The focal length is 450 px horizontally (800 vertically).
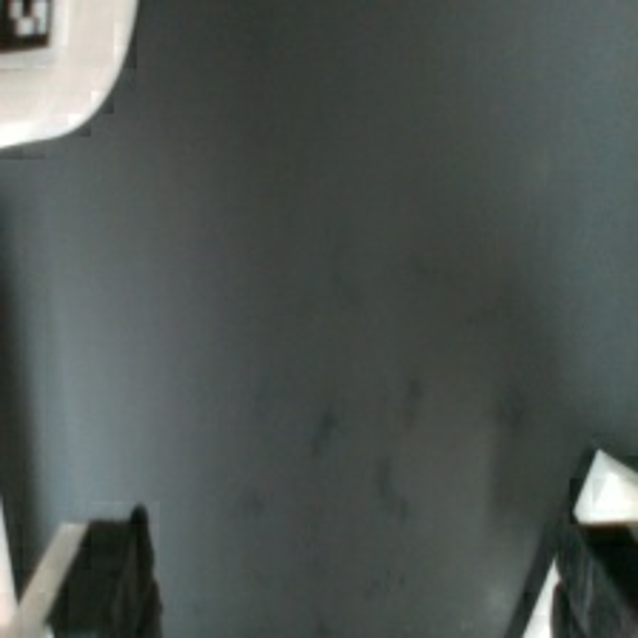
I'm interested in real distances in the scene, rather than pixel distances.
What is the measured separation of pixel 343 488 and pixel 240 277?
0.240 ft

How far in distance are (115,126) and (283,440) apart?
99 mm

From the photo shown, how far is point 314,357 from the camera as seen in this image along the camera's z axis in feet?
0.636

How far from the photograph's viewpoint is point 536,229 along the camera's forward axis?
0.600 ft

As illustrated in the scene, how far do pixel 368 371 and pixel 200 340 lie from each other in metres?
0.073

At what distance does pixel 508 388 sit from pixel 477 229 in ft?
0.149

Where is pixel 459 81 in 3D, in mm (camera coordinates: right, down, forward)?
(51, -49, 170)

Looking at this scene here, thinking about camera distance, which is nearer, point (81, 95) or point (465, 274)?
point (81, 95)

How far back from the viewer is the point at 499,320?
19.2 cm

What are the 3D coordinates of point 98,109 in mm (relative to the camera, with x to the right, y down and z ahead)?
(-85, -43, 170)

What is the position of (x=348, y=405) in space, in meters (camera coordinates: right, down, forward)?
(0.011, 0.023, 0.200)

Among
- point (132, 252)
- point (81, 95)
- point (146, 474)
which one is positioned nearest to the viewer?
point (81, 95)

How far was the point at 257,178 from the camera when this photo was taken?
0.579 ft

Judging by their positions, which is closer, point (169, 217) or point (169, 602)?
point (169, 217)

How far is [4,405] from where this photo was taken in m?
0.196

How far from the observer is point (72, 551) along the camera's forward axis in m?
0.076

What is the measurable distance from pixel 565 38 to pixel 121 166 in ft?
0.557

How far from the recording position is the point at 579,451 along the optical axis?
20.6 cm

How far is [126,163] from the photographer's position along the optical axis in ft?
0.572

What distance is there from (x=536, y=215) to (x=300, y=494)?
0.122 m

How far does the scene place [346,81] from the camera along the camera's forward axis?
6.66 inches

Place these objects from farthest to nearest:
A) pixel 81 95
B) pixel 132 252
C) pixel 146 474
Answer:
1. pixel 146 474
2. pixel 132 252
3. pixel 81 95

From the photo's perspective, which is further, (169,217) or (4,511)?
(4,511)
